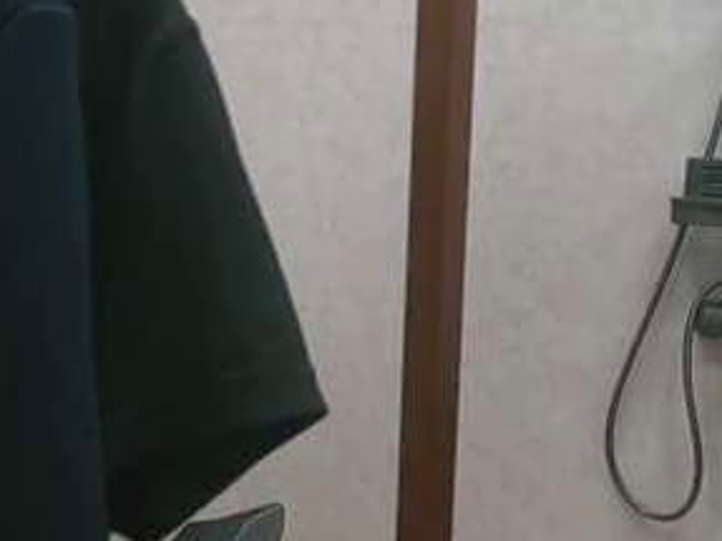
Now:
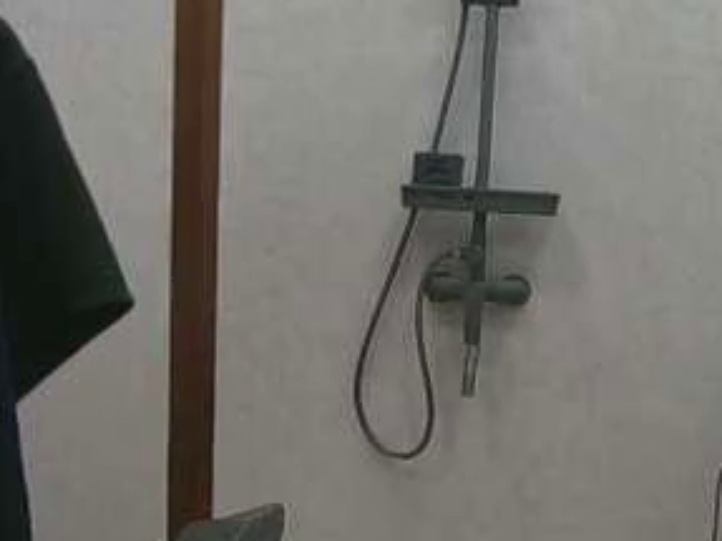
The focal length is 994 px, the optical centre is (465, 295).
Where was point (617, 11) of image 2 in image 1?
out of view
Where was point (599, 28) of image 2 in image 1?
out of view
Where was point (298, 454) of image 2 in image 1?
[538, 506]
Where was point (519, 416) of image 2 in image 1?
out of view
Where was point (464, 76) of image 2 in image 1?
out of view
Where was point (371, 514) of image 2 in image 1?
out of view
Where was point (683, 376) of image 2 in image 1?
out of view
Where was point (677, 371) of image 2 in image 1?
out of view
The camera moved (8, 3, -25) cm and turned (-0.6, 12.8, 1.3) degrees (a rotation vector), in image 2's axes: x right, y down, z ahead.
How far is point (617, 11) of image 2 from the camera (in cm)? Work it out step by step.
In image 1: out of view, so can't triangulate
Depth by eye ~ 175.9 cm
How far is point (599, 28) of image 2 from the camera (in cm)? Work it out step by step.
In image 1: out of view, so can't triangulate
Depth by eye ~ 176.4 cm
